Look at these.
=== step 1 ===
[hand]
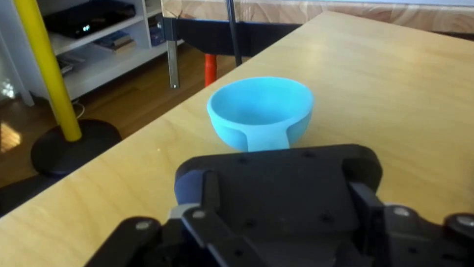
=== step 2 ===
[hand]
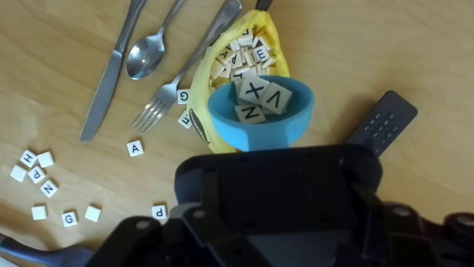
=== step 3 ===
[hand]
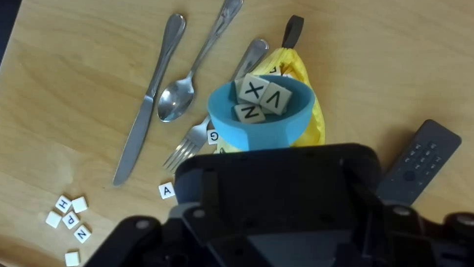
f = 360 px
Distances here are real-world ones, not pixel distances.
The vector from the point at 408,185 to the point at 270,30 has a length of 25.5 cm.
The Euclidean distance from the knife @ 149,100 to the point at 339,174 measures 37.5 cm.
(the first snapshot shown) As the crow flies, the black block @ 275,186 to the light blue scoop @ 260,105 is 10.2 cm.
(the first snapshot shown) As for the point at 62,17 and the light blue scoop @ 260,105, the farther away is the point at 62,17.
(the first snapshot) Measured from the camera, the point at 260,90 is 24.8 cm away.
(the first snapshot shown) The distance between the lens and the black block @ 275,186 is 15.6 cm.
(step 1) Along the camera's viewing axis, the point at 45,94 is 157.8 cm out.
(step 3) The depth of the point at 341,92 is 46.7 cm.
